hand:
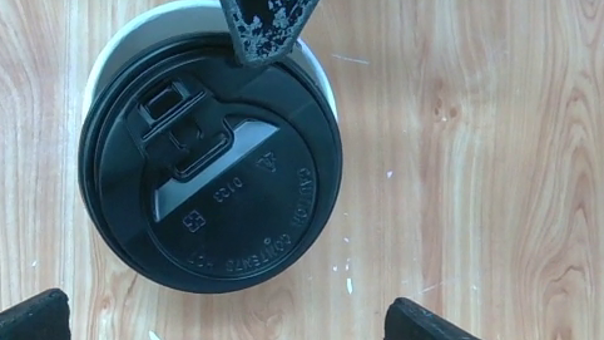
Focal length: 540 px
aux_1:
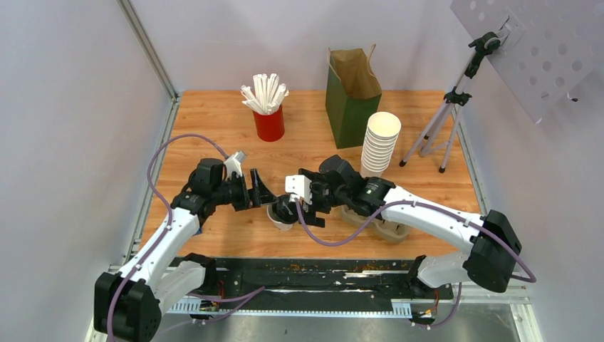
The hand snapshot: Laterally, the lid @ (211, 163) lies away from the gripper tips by six millimetres left.
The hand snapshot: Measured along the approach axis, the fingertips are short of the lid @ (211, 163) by forty-nine millimetres.
